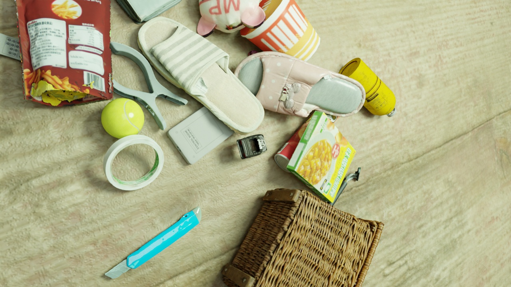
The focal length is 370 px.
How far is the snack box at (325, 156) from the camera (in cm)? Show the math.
Opposite edges: (315, 111), (332, 202)
True size parallel to the image plane ≈ 19.1 cm
Apparent size = √((332 - 315)² + (202 - 111)²) = 93 px
Distance from the camera = focal length · true size / apparent size = 370 · 19.1 / 93 = 76.0 cm
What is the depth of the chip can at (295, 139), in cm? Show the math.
Opposite edges: (329, 114), (281, 168)
True size parallel to the image plane ≈ 15.5 cm
Apparent size = √((329 - 281)² + (168 - 114)²) = 72 px
Distance from the camera = focal length · true size / apparent size = 370 · 15.5 / 72 = 79.7 cm
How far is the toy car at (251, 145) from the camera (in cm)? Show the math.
Opposite edges: (239, 150), (265, 142)
True size parallel to the image plane ≈ 5.3 cm
Apparent size = √((265 - 239)² + (150 - 142)²) = 27 px
Distance from the camera = focal length · true size / apparent size = 370 · 5.3 / 27 = 72.6 cm
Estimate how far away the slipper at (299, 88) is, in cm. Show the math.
Opposite edges: (236, 67), (358, 111)
True size parallel to the image plane ≈ 25.6 cm
Apparent size = √((358 - 236)² + (111 - 67)²) = 130 px
Distance from the camera = focal length · true size / apparent size = 370 · 25.6 / 130 = 72.9 cm
